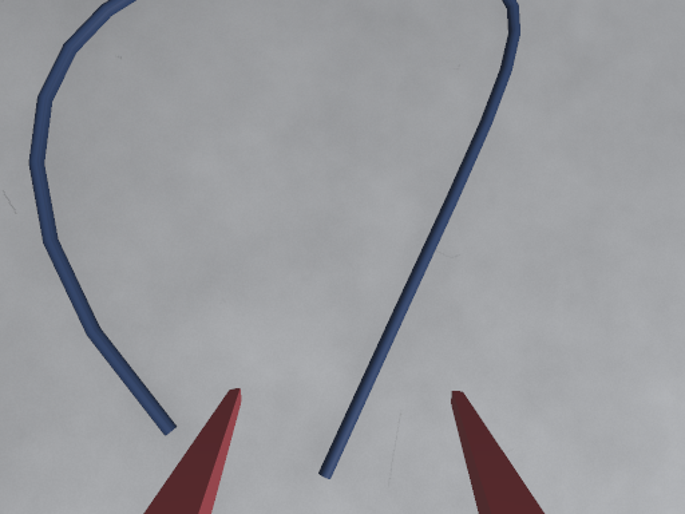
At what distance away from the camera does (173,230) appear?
24.6cm

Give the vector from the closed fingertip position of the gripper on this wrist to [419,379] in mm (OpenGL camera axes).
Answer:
(34, -13, -83)

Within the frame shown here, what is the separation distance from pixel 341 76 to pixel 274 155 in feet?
0.167

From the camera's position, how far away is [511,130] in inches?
10.87

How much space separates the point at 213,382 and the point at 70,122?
0.130m

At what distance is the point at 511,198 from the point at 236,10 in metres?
0.159

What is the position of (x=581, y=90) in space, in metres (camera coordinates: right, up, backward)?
(0.122, 0.085, -0.284)

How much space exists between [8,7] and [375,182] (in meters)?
0.181

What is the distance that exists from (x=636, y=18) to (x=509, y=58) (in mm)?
81

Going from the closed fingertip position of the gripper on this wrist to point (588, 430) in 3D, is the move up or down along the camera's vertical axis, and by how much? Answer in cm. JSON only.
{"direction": "down", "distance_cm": 3.9}

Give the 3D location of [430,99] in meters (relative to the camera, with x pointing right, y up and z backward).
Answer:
(0.043, 0.077, -0.271)

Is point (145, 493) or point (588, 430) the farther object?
point (588, 430)

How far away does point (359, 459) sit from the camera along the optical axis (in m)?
0.247

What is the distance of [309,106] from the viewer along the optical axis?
26.2cm

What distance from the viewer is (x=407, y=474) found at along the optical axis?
24.9 centimetres

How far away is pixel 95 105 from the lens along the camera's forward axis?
248mm

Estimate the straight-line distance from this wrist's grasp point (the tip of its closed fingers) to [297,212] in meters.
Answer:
0.107

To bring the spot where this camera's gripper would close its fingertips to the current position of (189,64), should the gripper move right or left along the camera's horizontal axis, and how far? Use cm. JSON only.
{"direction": "left", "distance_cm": 7.2}

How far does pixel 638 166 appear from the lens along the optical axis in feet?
0.932

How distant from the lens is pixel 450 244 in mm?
265

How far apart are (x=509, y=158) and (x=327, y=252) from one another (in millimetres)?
102

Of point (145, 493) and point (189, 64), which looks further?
point (189, 64)

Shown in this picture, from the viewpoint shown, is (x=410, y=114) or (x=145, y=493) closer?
(x=145, y=493)

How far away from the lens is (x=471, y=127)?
0.896 feet

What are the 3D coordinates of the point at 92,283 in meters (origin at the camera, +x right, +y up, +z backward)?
(-0.107, -0.011, -0.239)
